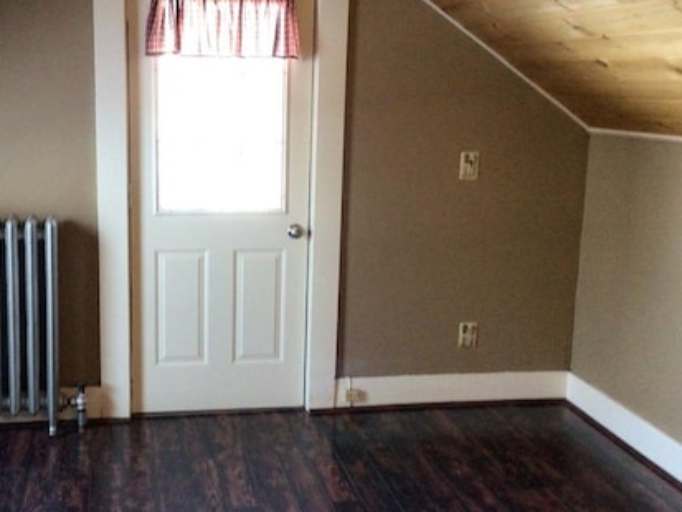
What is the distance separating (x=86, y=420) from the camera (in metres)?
3.83

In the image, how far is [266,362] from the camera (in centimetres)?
407

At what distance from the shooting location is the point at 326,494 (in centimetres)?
331

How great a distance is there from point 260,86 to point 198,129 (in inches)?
12.3

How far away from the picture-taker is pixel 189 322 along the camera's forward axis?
13.0ft

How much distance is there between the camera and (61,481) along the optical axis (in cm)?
331

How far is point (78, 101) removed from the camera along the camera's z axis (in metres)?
3.65

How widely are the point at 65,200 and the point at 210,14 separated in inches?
37.9

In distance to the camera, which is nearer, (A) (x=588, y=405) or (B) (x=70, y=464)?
(B) (x=70, y=464)

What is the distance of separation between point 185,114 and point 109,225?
556 millimetres

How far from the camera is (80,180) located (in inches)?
146

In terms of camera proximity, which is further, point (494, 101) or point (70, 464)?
point (494, 101)

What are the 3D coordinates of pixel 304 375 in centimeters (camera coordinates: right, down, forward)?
(-16, 54, 410)

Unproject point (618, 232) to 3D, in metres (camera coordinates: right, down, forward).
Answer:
(1.19, -0.10, 4.02)

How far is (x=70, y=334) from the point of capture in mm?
3817

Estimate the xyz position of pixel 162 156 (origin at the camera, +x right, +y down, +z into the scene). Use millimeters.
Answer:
(-744, -416, 3781)

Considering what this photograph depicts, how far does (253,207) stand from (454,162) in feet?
3.01

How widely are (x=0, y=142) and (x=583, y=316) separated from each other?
2.68 meters

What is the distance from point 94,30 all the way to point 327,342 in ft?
5.39

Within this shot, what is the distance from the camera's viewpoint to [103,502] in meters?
3.16
